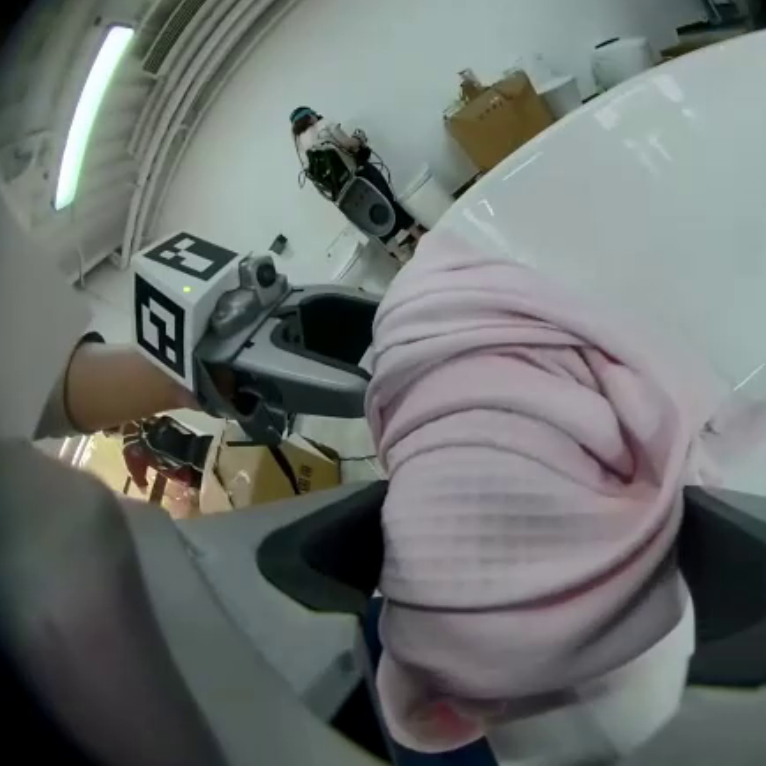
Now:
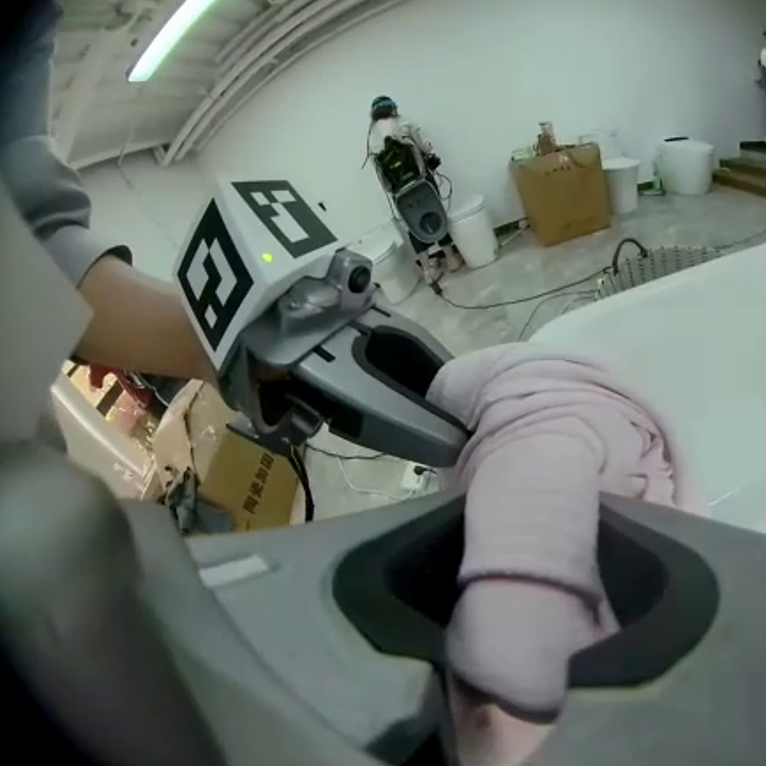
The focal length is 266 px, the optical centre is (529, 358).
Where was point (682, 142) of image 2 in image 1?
[613, 43]
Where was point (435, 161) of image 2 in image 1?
[364, 151]
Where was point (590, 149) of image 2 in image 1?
[516, 77]
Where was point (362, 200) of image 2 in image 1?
[315, 216]
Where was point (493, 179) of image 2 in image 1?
[432, 144]
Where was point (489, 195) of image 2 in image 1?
[433, 160]
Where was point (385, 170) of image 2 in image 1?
[321, 181]
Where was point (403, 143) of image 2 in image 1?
[323, 150]
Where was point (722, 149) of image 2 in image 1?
[658, 39]
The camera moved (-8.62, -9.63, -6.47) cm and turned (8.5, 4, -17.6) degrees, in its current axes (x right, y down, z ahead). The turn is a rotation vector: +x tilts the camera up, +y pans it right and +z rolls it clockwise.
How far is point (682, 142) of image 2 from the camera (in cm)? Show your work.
Same point in image 1: (613, 43)
Lens distortion: too large to triangulate
Depth ≈ 197.5 cm
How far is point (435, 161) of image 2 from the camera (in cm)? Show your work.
Same point in image 1: (364, 151)
Lens distortion: too large to triangulate
Depth ≈ 170.9 cm
